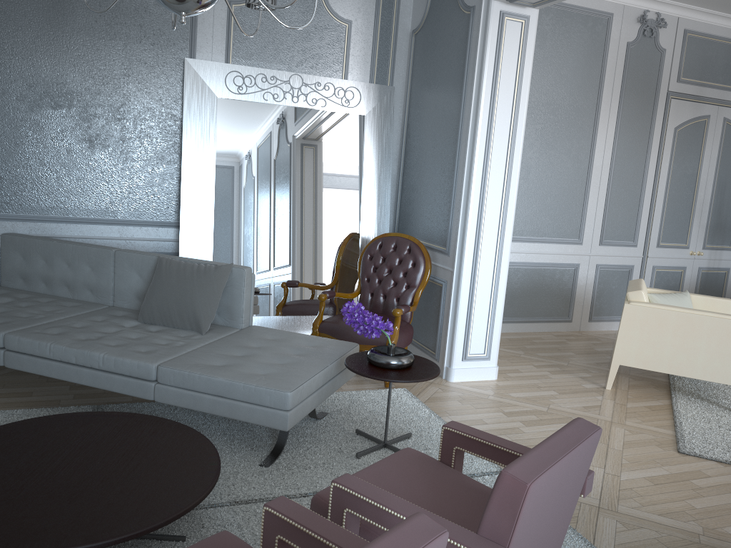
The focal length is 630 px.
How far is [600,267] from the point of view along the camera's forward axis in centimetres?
535

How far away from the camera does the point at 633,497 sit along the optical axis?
255 centimetres

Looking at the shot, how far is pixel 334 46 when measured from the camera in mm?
4217

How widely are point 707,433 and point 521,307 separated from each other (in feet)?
6.57

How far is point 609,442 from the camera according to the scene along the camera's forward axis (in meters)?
3.08

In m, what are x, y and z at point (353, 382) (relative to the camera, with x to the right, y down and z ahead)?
(-0.07, 0.69, 3.64)

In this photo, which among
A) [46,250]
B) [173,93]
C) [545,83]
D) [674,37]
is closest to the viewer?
[46,250]

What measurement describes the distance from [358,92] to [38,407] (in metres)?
2.69

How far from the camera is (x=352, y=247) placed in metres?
4.33

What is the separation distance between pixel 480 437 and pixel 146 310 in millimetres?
1912

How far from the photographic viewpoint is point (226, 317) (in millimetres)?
3221

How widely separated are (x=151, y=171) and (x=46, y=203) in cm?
63

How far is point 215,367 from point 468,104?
2087 mm

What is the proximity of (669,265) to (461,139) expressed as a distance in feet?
9.79

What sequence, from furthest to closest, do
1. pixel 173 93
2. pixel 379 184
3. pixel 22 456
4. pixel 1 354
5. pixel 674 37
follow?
1. pixel 674 37
2. pixel 379 184
3. pixel 173 93
4. pixel 1 354
5. pixel 22 456

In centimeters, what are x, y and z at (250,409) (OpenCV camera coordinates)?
(-44, 56, 242)

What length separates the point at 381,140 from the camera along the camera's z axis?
4348mm

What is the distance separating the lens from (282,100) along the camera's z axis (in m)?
4.08

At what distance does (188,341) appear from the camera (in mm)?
2900

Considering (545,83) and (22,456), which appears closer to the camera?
(22,456)

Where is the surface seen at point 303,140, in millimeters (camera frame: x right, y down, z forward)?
(-411, -807, 4161)

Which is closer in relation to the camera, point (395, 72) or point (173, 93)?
point (173, 93)

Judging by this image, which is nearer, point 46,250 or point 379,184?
point 46,250
